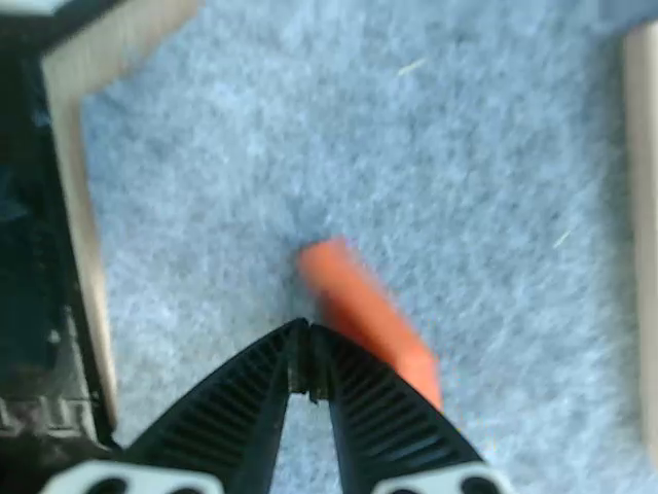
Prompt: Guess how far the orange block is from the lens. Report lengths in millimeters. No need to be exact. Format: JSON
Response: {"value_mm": 111}

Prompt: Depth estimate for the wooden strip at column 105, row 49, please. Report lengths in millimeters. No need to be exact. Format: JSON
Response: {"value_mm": 96}

